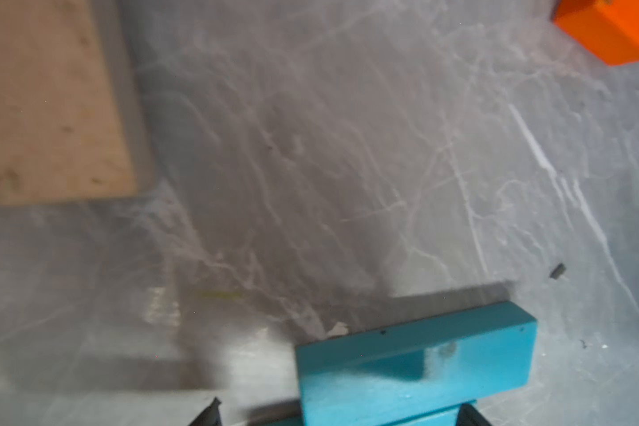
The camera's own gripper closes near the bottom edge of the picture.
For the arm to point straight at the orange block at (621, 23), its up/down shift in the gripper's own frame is 10.4 centimeters up.
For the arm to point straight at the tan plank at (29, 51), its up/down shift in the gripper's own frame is 9.5 centimeters up.
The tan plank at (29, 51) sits 5.7 centimeters from the camera.
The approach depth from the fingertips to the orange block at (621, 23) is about 3.7 centimeters.
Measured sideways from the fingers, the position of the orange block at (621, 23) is 7.7 centimeters right.
